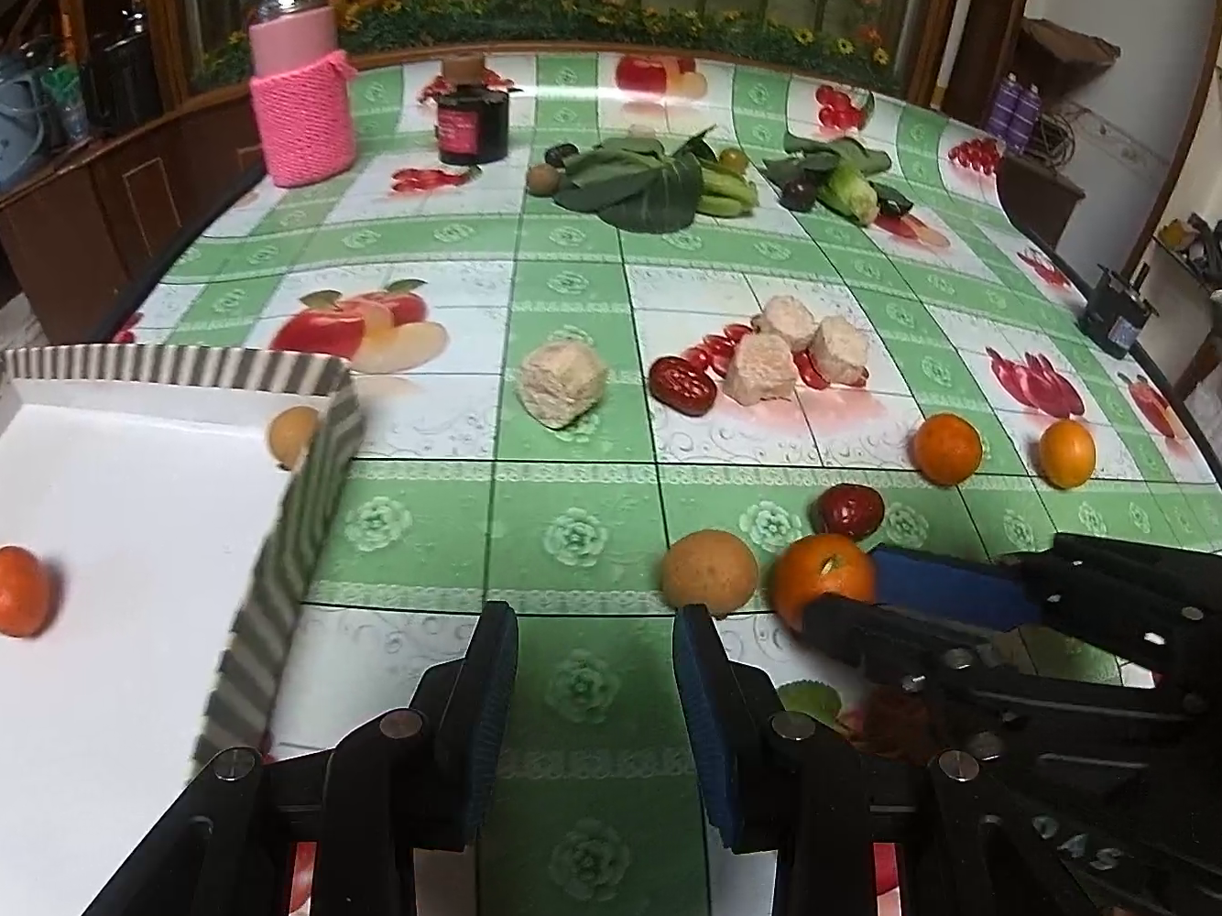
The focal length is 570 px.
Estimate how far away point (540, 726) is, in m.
0.14
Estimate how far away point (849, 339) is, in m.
0.24
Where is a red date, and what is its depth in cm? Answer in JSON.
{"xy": [849, 509], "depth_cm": 17.9}
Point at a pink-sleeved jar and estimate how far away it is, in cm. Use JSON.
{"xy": [300, 86], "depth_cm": 29.3}
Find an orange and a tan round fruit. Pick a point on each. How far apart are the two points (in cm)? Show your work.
Orange: pixel (824, 581), depth ≈ 14.7 cm
Tan round fruit: pixel (710, 576), depth ≈ 15.5 cm
Gap in the image plane ≈ 3.2 cm
Depth gap = 15.5 − 14.7 = 0.8 cm
Distance = √(gap in the image plane² + depth gap²) = √(3.2² + 0.8²) = 3.3 cm
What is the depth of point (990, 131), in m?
1.00
